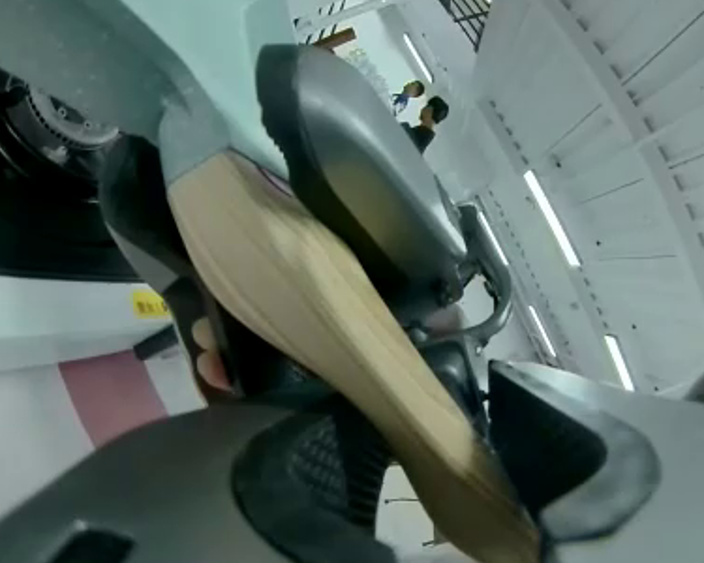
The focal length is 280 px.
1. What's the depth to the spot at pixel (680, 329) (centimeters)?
152.0 cm, roughly.
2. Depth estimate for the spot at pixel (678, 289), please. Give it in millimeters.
The depth is 1397 mm.
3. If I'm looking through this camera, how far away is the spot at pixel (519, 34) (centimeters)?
It's 177.3 cm away.
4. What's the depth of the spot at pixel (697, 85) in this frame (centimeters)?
55.0 cm.
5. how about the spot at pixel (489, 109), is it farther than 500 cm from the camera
No.
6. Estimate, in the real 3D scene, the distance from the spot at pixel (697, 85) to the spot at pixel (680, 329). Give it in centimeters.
Looks like 222.8 cm.
